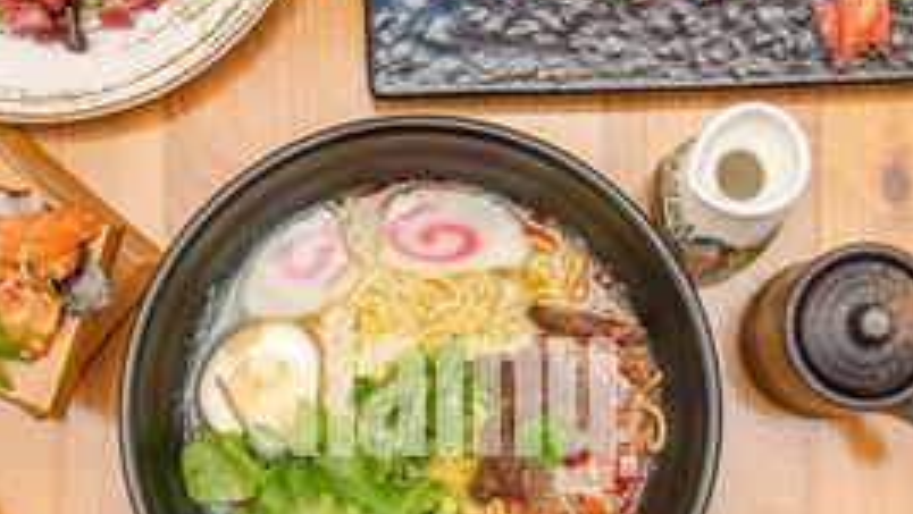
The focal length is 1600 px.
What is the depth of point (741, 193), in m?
0.566
